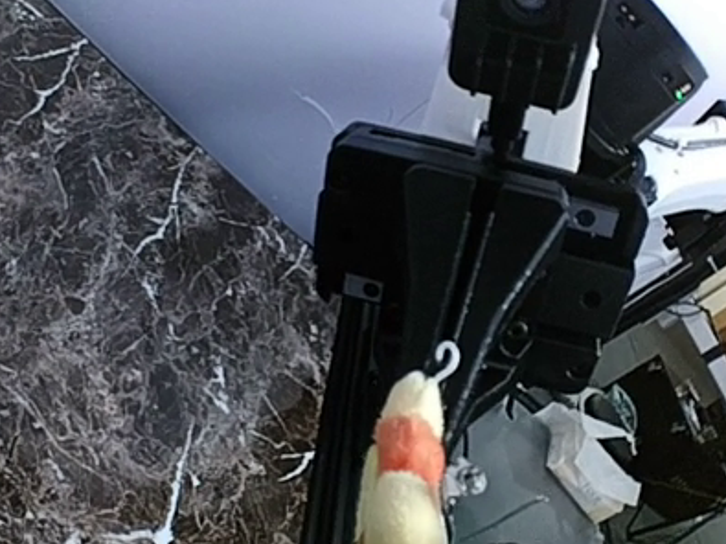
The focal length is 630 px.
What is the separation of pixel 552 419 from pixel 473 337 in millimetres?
859

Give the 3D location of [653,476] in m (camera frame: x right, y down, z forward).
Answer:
(1.584, 1.148, 3.105)

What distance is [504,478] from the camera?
0.761m

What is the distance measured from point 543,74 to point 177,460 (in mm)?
379

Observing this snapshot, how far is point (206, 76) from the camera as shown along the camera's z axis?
68.5 centimetres

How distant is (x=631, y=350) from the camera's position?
3.770 meters

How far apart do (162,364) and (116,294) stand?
2.57 inches

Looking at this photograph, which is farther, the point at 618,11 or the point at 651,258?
the point at 651,258

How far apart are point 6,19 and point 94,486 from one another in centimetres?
44.8

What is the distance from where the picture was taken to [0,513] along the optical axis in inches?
11.92

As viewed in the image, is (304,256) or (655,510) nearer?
(304,256)

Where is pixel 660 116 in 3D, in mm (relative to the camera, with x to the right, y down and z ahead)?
(119, -61, 227)

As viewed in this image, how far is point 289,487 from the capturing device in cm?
49.5

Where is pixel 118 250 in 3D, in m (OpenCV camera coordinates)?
(-0.202, -0.016, 0.497)

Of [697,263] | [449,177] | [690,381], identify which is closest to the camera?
[449,177]

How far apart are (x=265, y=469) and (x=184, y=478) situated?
0.272 ft

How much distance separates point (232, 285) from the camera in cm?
59.0

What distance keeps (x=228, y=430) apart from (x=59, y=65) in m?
0.384

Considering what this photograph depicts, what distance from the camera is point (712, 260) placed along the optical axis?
29.32 inches

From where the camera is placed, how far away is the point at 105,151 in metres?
0.546

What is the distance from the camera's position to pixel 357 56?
0.662 metres

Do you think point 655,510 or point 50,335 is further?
point 655,510

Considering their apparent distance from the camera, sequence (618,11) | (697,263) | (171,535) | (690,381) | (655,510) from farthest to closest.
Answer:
1. (690,381)
2. (655,510)
3. (697,263)
4. (171,535)
5. (618,11)
